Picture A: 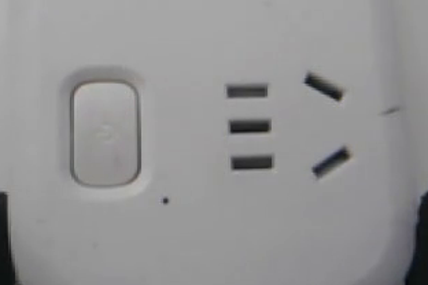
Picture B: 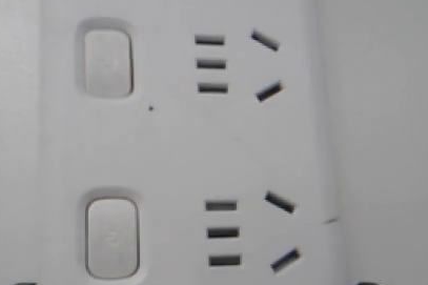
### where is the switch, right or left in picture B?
Left.

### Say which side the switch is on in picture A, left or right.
Left.

